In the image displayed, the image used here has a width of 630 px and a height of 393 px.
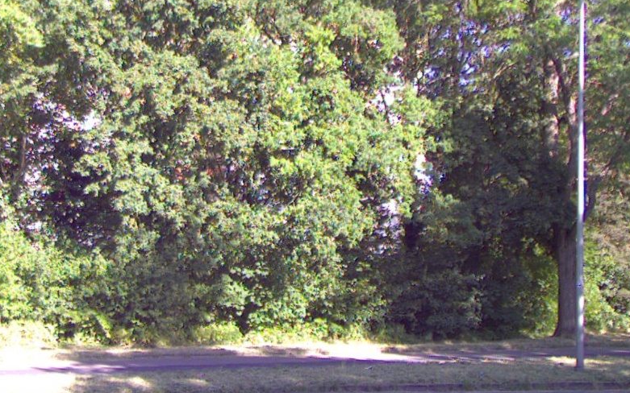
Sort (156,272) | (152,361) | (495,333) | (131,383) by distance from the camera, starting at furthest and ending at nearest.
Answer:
(495,333), (156,272), (152,361), (131,383)

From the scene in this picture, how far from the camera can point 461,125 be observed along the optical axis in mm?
28133

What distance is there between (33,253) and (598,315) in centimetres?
2820

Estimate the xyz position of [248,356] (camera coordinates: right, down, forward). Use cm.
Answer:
(-152, 350, 1800)

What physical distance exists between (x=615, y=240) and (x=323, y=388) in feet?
99.9

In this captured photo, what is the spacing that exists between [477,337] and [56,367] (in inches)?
614

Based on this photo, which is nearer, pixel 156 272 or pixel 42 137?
pixel 156 272

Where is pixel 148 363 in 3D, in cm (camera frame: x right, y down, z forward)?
(-333, 320, 1547)

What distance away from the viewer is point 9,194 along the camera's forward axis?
25661 mm

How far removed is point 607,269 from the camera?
1608 inches

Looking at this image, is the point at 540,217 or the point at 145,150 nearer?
the point at 145,150

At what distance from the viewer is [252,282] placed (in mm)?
23845

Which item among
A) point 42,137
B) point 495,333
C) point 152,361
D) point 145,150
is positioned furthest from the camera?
point 495,333

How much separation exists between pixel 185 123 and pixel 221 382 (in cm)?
859

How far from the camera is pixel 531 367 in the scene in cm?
1775

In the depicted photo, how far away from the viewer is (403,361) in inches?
693

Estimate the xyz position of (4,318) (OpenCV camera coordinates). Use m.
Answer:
(-8.13, 3.03, 19.73)

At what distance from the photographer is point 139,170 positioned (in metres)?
20.8

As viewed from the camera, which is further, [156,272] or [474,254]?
[474,254]

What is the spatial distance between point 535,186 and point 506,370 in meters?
13.9

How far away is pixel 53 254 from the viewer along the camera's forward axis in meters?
22.0

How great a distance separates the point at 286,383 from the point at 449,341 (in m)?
11.4

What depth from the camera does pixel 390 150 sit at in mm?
24985
